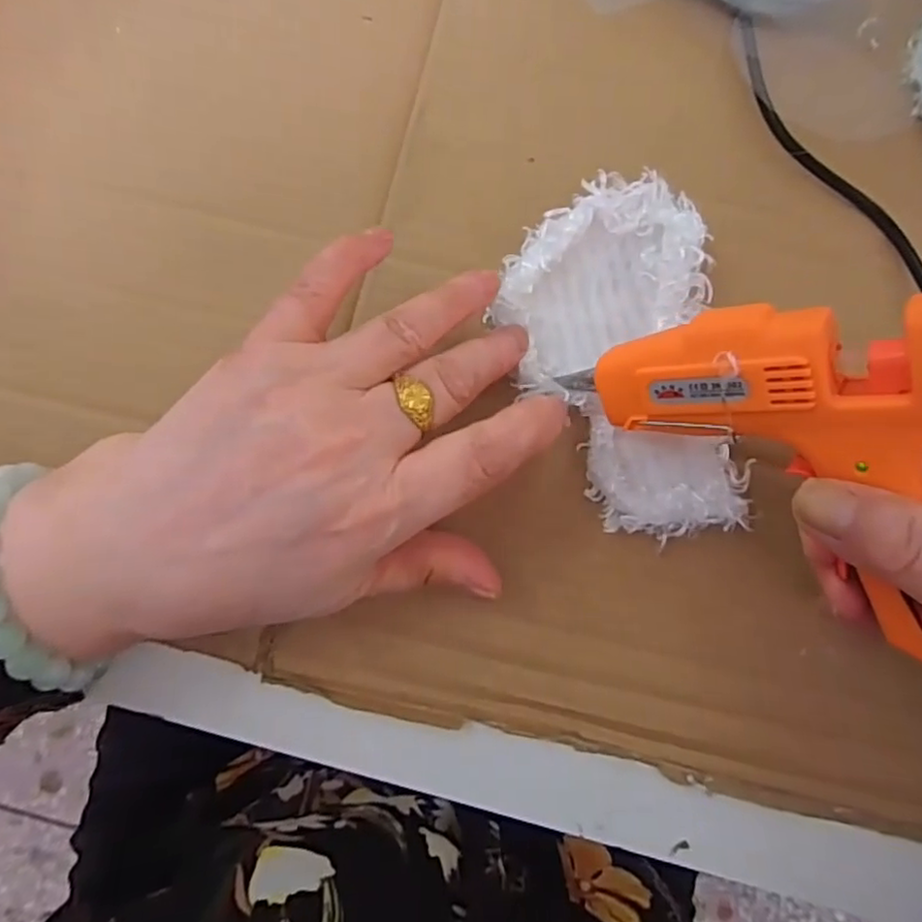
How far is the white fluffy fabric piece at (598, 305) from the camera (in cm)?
24.5
